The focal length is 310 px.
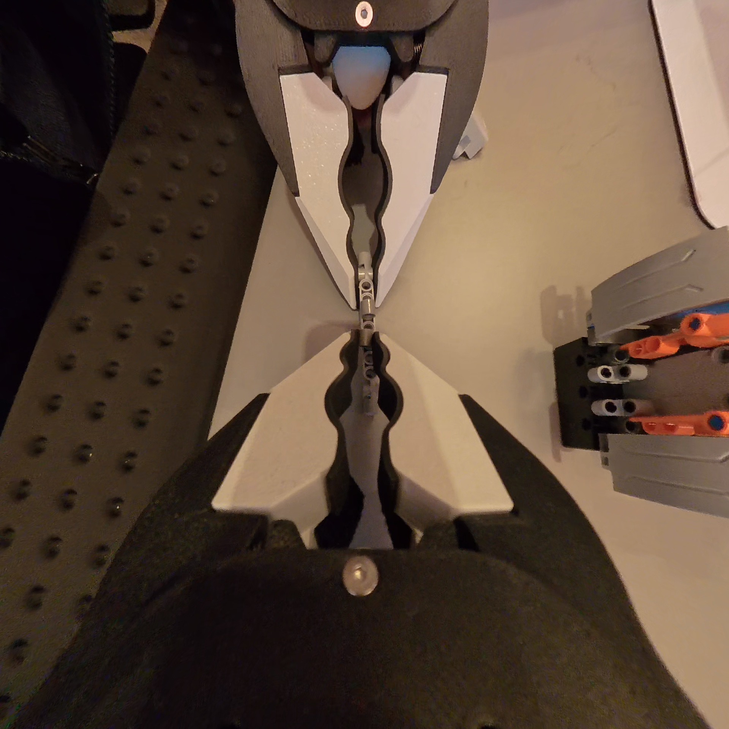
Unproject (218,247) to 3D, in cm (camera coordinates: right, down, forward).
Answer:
(-8.5, -6.8, 17.7)

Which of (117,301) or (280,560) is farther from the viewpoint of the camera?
(117,301)

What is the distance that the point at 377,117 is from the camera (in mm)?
123

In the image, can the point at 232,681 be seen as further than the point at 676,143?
No

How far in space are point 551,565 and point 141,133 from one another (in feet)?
0.928

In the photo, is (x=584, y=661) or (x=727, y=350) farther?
(x=727, y=350)

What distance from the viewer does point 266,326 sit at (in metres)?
0.186

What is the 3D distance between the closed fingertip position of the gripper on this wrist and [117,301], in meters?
0.139

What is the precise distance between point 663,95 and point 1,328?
1.456ft

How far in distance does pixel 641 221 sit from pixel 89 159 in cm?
35.3

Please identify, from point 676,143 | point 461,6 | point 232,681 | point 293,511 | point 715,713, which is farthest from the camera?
point 676,143

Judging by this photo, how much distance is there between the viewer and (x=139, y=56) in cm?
24.4

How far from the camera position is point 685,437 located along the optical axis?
4.03 inches

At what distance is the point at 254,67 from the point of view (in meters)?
0.113

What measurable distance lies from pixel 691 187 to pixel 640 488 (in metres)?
0.214

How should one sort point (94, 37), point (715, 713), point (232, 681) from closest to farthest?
point (232, 681) → point (715, 713) → point (94, 37)

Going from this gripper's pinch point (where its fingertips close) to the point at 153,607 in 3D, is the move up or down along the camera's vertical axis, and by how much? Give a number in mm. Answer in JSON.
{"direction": "down", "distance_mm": 51}

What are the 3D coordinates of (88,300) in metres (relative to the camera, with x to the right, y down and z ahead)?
(-0.152, -0.035, 0.169)

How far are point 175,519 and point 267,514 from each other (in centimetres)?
1.8

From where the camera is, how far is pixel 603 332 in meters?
0.138

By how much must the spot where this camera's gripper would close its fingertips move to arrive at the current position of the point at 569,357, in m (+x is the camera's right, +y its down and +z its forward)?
(0.111, 0.011, 0.013)

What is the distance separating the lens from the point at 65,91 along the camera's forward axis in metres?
0.188

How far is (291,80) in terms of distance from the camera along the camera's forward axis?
0.116 metres

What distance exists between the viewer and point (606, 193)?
0.201 meters

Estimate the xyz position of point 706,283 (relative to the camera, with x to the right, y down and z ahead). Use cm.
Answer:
(11.3, -2.7, 10.1)

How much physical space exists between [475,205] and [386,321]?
9.9 cm

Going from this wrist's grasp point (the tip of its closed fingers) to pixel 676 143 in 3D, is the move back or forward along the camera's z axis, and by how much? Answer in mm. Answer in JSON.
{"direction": "forward", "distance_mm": 55}
